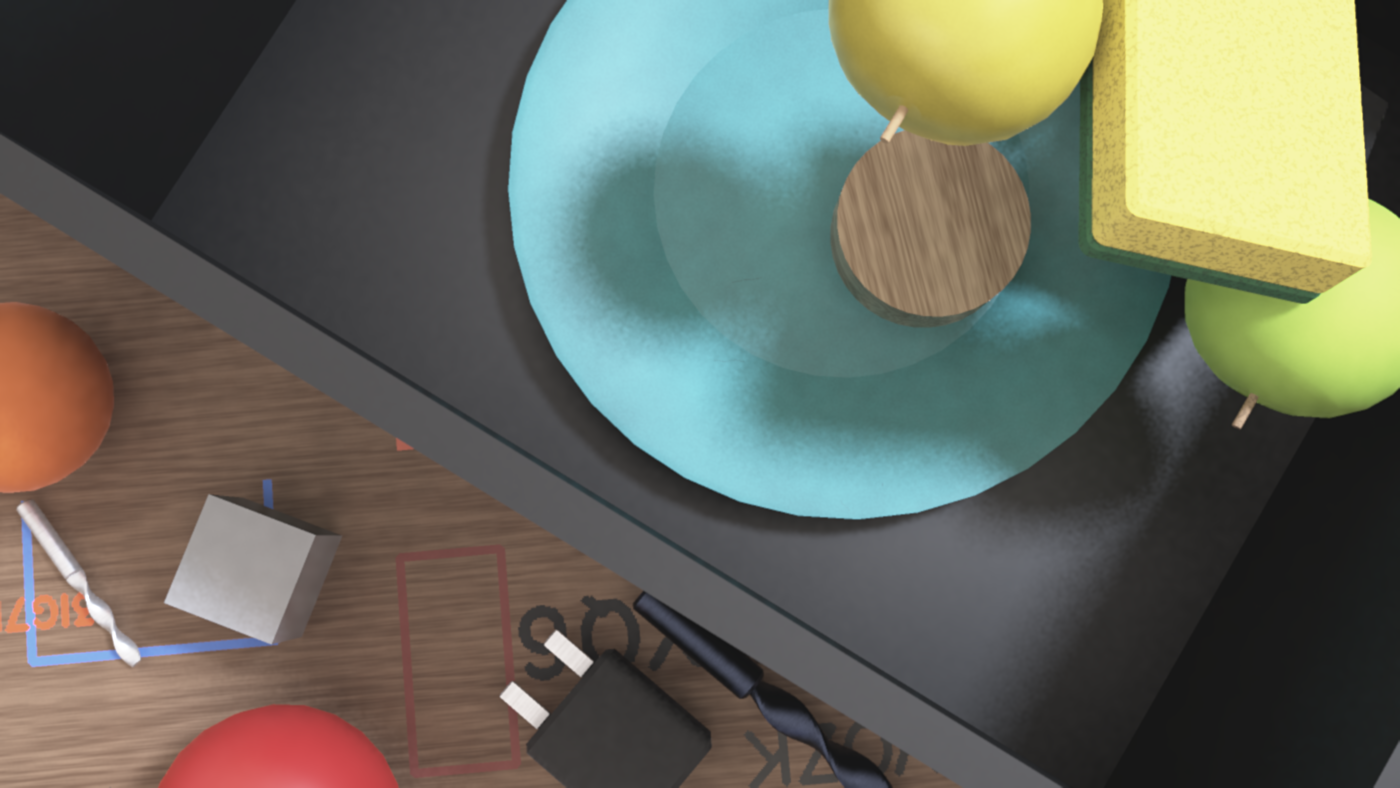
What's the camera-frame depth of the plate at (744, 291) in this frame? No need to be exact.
0.51 m
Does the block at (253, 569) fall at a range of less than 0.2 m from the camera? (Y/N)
N
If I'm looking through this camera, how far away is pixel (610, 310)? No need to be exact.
0.50 m
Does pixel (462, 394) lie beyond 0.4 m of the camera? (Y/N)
Y
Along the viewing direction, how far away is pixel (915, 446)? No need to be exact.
0.50 m
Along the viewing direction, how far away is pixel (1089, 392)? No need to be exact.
0.50 m
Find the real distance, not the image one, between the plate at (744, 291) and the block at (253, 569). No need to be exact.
0.18 m
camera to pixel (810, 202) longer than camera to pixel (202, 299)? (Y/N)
Y
